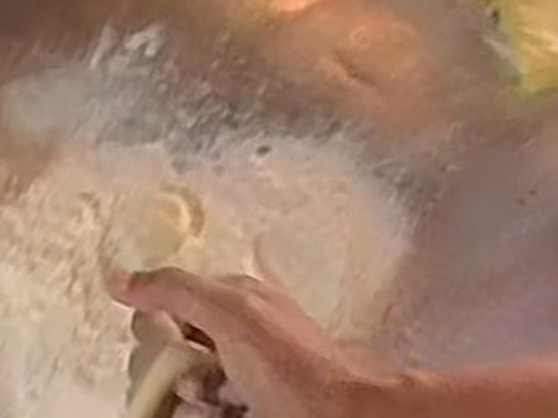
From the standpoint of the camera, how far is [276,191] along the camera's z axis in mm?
749

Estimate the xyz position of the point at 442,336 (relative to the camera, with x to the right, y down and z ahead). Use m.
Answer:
(0.108, 0.084, 0.706)

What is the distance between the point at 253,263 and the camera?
716mm

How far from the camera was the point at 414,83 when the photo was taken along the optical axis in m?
0.798

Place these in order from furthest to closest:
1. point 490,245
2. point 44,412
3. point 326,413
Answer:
point 490,245 > point 44,412 > point 326,413

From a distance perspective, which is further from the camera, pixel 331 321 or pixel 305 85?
pixel 305 85

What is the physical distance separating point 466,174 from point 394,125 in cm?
6.4

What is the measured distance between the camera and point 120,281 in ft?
1.595

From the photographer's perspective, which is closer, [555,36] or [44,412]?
[44,412]

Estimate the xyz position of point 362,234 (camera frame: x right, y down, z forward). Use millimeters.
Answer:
(58, 17, 734)

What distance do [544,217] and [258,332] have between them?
34.3 centimetres

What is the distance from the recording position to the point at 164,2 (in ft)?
2.968

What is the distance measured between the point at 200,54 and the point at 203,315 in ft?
1.186

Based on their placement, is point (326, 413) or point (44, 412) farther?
point (44, 412)

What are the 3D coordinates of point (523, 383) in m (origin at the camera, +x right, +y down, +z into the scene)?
(0.108, 0.077, 0.470)

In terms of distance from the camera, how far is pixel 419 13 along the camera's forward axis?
0.829m

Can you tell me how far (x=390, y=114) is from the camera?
0.785 metres

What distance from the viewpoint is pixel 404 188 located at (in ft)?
2.470

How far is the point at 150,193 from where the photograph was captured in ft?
2.420

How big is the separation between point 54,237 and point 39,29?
0.270 meters

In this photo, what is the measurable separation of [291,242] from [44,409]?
19.3 centimetres

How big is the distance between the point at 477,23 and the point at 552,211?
0.166 m

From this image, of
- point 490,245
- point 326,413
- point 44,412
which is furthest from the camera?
point 490,245
